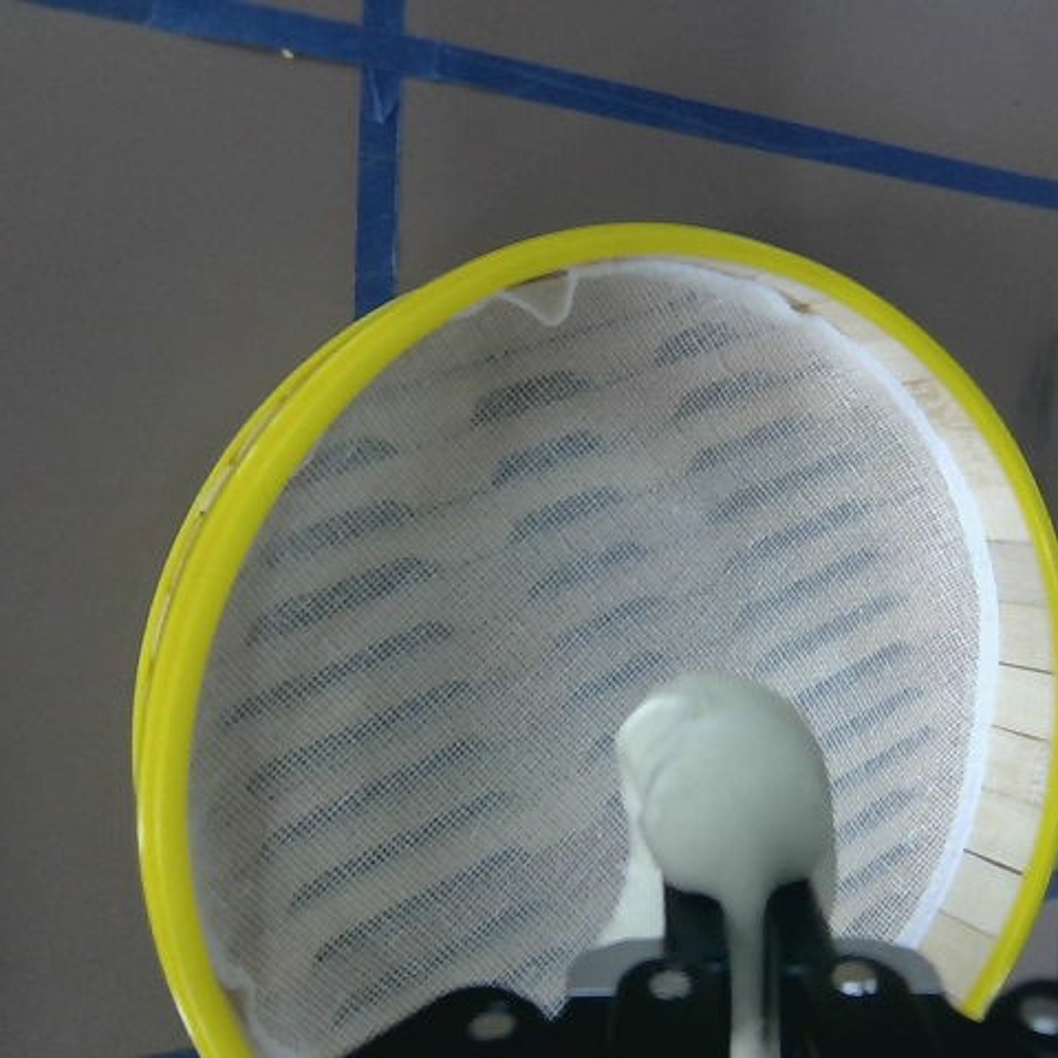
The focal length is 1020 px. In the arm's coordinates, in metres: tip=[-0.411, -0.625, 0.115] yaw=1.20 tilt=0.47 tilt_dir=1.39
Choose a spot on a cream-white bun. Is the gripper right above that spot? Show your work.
Cream-white bun: pixel (719, 799)
Going straight down, the gripper lands at: (520, 761)
Error right in the picture ≈ -0.006 m, after correcting for the viewing angle (in raw pixels, the point is right of the landing spot)
Error up in the picture ≈ 0.019 m, after correcting for the viewing angle (in raw pixels, the point is below the landing spot)
Picture right, in the arm's axes = (cos(yaw), sin(yaw)) = (cos(1.20), sin(1.20)) = (0.362, 0.932)
Picture up, in the arm's axes = (-sin(yaw), cos(yaw)) = (-0.932, 0.362)
Move = error right * picture right + error up * picture up = -0.006 * (0.362, 0.932) + 0.019 * (-0.932, 0.362) = (-0.020, 0.001) m
Target = tip + move = (-0.411, -0.625) + (-0.020, 0.001) = (-0.431, -0.624) m
Length of the move = sqrt((-0.020)^2 + 0.001^2) = 0.02002 m
Lined up (within 0.02 m)? 0.02002 >= 0.02, so no
